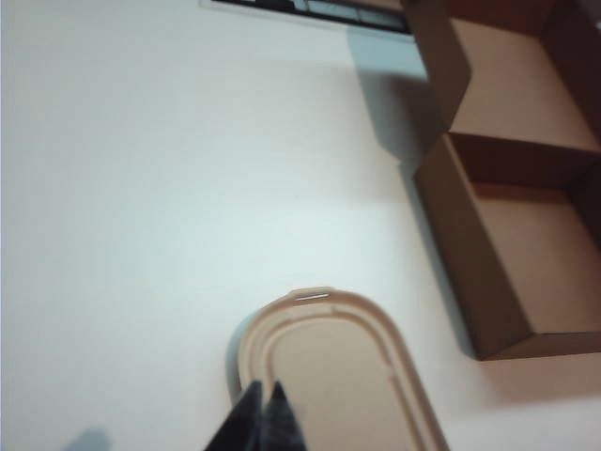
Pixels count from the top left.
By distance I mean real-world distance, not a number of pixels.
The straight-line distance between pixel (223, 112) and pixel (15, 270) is 21.3 cm.
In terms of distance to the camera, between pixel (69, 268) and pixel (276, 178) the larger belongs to pixel (276, 178).
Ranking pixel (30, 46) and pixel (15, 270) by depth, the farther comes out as pixel (30, 46).
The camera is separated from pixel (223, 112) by 39.6 cm.
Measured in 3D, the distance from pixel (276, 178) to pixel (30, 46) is 24.2 cm.
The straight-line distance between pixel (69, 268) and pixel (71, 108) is 14.6 cm.
